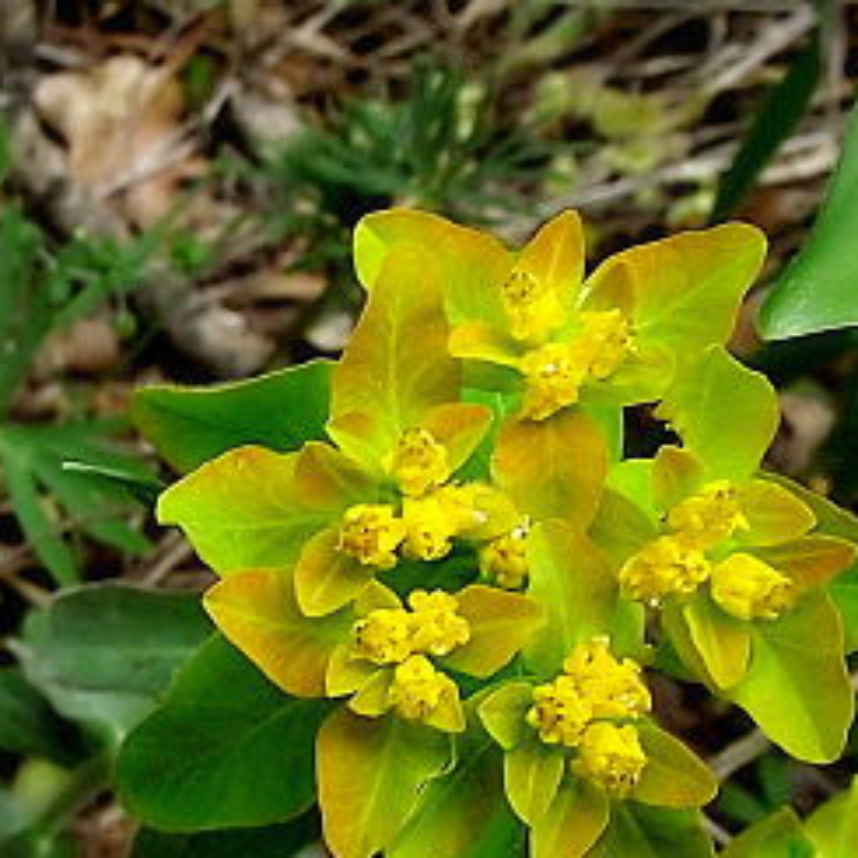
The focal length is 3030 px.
Estimate the broad glossy leaf seen at (222, 747)'s real width, not how big it looks in the image. Give it in centimetres.
Answer: 2.1 cm.
